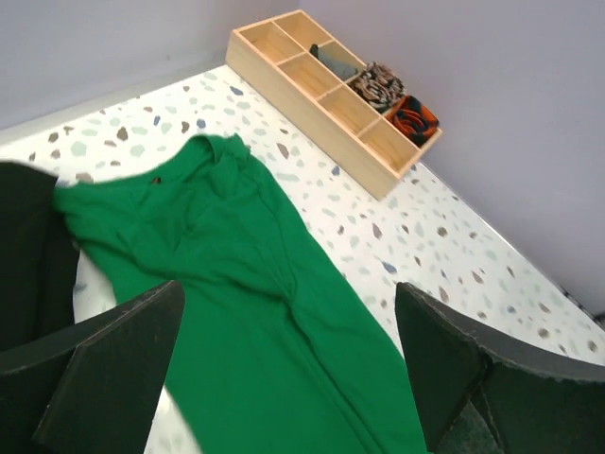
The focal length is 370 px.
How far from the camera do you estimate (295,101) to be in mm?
511

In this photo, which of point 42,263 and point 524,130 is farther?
point 524,130

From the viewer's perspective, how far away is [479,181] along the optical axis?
0.597 meters

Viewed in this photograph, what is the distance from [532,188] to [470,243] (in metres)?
0.129

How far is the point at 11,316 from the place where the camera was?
25.2cm

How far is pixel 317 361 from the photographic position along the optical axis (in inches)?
14.51

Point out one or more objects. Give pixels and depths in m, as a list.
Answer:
- green cloth (236, 274): 0.372 m

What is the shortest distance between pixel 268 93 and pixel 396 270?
30.8 cm

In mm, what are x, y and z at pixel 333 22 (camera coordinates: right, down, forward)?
(41, -343, 604)

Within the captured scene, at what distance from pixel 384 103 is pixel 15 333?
1.633 feet

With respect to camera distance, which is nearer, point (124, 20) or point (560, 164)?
point (124, 20)

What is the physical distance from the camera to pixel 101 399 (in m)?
0.088

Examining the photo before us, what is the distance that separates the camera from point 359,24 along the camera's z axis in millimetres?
578

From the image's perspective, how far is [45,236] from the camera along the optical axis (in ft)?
0.959

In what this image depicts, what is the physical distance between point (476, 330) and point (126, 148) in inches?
16.82

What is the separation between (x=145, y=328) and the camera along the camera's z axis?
11.2cm

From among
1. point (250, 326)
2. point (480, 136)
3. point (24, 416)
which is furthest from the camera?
point (480, 136)

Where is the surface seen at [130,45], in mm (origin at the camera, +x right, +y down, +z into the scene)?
(-202, -209, 414)
